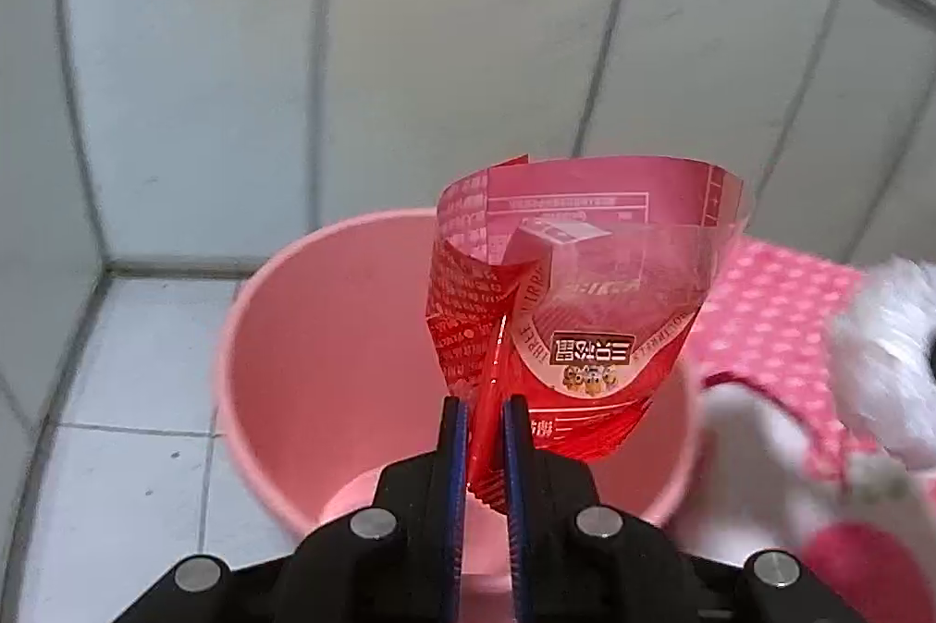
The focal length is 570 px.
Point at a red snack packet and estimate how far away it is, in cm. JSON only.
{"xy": [571, 275], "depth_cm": 13.0}
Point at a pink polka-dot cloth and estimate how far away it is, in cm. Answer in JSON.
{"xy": [760, 326], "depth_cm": 30.8}
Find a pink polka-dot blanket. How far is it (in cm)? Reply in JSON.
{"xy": [915, 551], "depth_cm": 19.8}
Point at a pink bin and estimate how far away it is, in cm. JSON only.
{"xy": [329, 384], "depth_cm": 33.5}
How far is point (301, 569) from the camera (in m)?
0.07
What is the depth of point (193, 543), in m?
0.56
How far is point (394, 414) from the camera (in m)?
0.40
